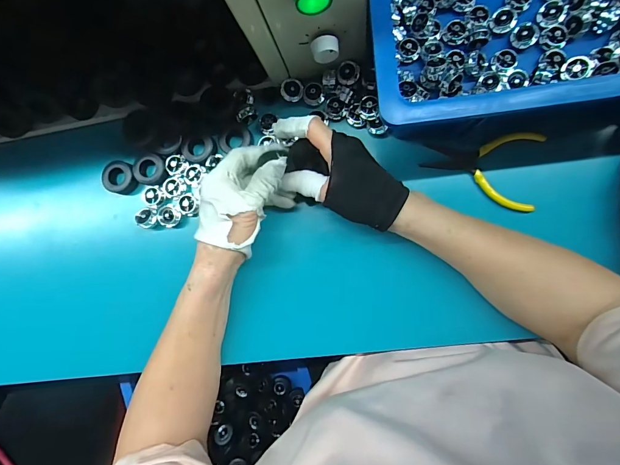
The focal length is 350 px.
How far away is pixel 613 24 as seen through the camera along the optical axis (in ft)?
1.061

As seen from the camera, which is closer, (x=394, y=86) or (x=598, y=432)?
(x=598, y=432)

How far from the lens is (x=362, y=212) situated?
12.52 inches

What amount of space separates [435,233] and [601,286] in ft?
0.455

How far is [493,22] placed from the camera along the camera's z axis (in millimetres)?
346

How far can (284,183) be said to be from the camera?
35.1cm

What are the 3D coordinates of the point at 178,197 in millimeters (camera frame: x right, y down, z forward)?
(-148, -41, 400)

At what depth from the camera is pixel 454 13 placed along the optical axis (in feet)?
1.161

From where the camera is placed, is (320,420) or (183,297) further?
(183,297)

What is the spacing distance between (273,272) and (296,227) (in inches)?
2.54

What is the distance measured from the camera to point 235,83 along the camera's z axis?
1.272ft

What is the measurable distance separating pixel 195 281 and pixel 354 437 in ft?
0.624

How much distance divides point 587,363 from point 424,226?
160 mm

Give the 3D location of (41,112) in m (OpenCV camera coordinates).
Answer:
(-0.310, -0.140, 0.412)

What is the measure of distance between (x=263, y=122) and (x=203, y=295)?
0.644ft

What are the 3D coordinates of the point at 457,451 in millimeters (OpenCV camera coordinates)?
(98, 145, 234)

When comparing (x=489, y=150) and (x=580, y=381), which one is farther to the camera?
(x=489, y=150)

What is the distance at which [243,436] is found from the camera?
24.37 inches

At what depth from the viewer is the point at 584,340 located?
0.892 ft

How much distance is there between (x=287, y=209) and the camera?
1.288 ft

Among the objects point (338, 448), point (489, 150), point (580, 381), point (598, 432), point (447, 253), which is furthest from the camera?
point (489, 150)

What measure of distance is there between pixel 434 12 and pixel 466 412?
14.88 inches

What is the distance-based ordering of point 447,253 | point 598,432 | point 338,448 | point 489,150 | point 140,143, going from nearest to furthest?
point 598,432 → point 338,448 → point 447,253 → point 489,150 → point 140,143
